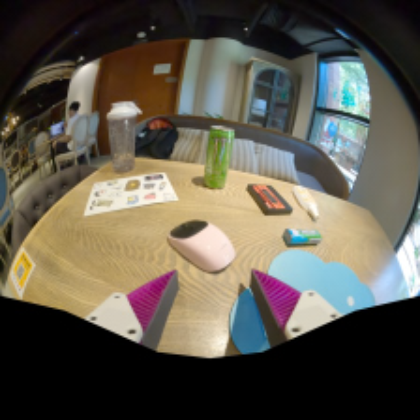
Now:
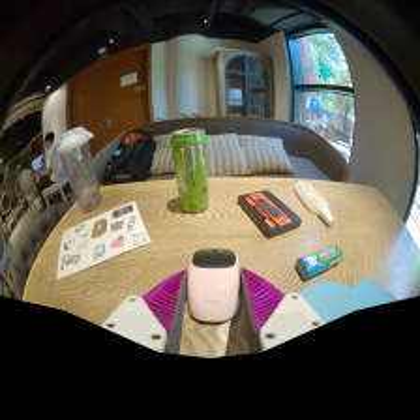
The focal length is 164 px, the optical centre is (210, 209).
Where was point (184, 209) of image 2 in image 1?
[206, 184]
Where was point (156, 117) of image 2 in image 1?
[181, 110]
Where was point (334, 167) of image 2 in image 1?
[336, 188]
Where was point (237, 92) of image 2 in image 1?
[261, 103]
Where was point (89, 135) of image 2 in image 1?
[138, 111]
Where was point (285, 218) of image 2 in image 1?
[280, 205]
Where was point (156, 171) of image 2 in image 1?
[175, 158]
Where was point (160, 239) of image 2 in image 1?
[185, 199]
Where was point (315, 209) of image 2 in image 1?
[306, 206]
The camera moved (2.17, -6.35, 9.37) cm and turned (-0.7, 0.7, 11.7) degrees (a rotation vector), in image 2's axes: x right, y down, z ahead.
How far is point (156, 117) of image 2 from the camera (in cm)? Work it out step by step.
Same point in image 1: (181, 110)
Lens distortion: too large to triangulate
Estimated depth ≈ 221.4 cm
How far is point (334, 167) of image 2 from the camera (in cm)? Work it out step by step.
Same point in image 1: (336, 188)
Lens distortion: too large to triangulate
Estimated depth ≈ 87.5 cm
